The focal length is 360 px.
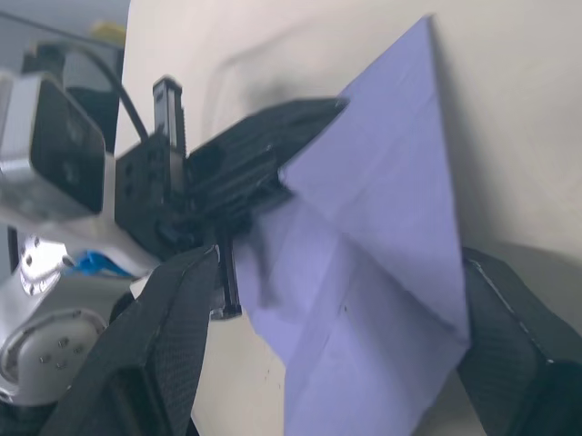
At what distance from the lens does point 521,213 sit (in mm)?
91

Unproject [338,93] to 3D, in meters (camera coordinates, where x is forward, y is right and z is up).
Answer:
(0.152, 0.020, 0.053)

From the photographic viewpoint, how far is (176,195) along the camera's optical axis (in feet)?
0.49

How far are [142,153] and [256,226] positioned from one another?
61mm

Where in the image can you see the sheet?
(382,246)

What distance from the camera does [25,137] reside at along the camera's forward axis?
0.11 metres

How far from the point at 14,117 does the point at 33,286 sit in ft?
0.43

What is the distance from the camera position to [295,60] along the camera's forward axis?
18.6 centimetres

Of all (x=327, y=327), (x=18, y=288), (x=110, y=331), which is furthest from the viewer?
(x=18, y=288)

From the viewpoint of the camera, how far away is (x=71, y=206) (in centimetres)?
13.4

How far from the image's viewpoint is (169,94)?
177 mm

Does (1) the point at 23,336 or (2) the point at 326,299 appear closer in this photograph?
(2) the point at 326,299

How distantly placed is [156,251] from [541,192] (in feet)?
0.49

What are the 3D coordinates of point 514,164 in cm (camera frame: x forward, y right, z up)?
(9.4, 5.9, 1.4)

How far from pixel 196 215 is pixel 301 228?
46mm

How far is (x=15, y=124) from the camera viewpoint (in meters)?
0.11

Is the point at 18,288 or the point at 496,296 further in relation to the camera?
the point at 18,288

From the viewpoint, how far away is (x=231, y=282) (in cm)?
15.5
